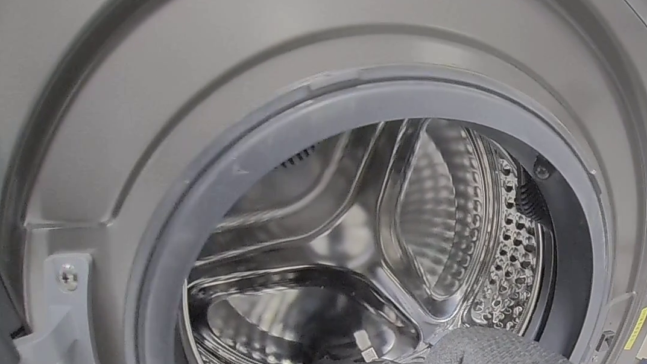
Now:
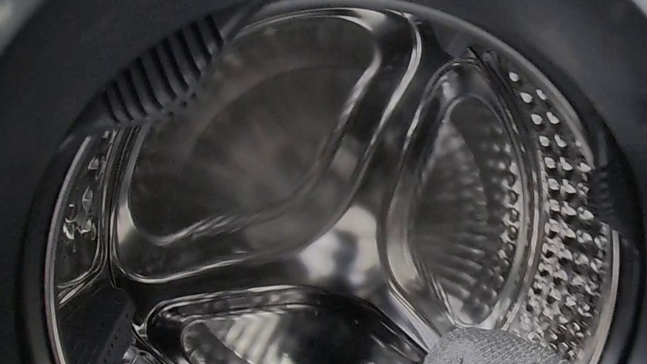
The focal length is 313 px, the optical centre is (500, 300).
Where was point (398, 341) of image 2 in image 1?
[385, 308]
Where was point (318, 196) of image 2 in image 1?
[326, 195]
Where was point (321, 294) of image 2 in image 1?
[327, 271]
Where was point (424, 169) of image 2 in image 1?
[408, 170]
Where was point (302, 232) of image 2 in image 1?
[313, 224]
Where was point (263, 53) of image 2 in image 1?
hidden
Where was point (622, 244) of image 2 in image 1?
[544, 232]
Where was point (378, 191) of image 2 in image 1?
[372, 190]
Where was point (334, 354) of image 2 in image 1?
[335, 322]
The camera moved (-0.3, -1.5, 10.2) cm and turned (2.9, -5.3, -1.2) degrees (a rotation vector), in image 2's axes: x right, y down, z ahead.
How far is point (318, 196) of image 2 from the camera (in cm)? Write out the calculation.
In image 1: (326, 195)
Lens distortion: too large to triangulate
Depth by eye ≈ 26.8 cm
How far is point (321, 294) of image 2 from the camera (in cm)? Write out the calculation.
In image 1: (327, 271)
Lens distortion: too large to triangulate
Depth by eye ≈ 31.9 cm
